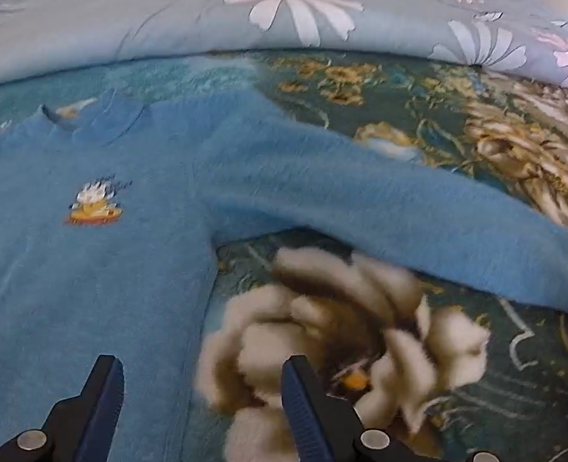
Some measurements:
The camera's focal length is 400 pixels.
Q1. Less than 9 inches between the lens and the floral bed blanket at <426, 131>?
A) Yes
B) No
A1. B

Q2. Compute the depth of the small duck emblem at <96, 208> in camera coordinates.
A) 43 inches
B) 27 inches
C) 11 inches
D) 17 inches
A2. C

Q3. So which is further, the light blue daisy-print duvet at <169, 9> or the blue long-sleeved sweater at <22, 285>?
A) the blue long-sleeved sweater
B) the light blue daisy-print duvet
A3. B

